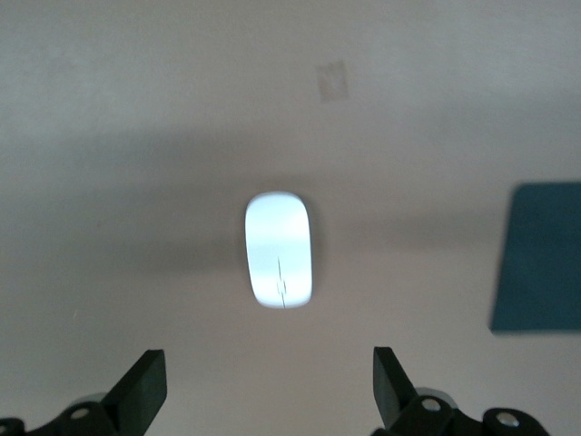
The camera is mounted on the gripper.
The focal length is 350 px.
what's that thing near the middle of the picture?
it's a white computer mouse.
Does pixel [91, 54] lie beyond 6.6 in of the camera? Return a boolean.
true
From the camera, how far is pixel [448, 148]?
Pixel [448, 148] sits about 12.0 in away.
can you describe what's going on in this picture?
a pale, plain surface is seen from above, with a white computer mouse on it and part of a dark teal flat item off to one side. two black gripper fingers poke in from the bottom edge. there's also a faint square mark on the surface near the top.
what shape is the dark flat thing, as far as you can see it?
it looks like a rectangle with rounded corners, cut off by the edge of the photo.
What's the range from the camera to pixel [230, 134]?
Around 11.9 in.
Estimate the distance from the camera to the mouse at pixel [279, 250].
Maybe 12.7 in.
